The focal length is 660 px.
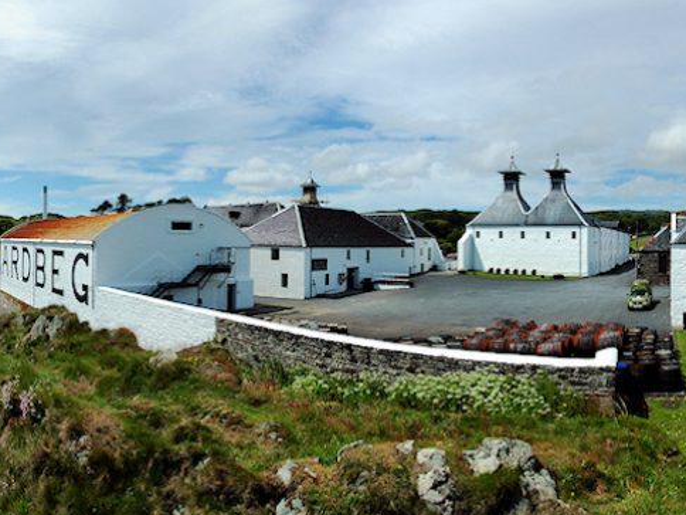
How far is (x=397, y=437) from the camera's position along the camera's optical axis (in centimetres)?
1218

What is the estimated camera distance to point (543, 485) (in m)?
10.1

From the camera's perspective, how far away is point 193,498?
10852mm

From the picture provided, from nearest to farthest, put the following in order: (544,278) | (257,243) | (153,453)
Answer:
(153,453), (257,243), (544,278)

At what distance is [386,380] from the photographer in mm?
14878

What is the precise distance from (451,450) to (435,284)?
39.3 m

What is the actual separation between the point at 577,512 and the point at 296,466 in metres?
4.42

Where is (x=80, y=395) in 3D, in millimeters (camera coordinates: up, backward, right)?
(-3487, -16566, -6668)

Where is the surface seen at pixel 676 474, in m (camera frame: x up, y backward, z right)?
(-3.58, -11.01, 5.49)

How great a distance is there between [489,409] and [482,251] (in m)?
51.0

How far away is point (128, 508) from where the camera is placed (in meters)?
11.2

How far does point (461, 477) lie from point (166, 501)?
504 cm

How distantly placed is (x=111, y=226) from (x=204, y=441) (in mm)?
18560

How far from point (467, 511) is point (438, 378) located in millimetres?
4661

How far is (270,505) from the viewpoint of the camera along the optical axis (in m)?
10.4

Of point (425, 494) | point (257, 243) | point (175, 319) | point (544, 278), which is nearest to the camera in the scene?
point (425, 494)

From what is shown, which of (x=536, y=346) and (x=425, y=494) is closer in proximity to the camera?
(x=425, y=494)

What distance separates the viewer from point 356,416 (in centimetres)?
1328

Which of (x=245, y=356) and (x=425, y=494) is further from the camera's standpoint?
(x=245, y=356)

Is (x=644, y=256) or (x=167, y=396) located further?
(x=644, y=256)

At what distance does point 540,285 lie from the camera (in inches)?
1954

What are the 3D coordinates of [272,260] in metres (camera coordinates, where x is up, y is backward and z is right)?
(-0.19, -41.97, -4.49)

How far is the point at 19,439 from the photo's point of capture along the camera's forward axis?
581 inches
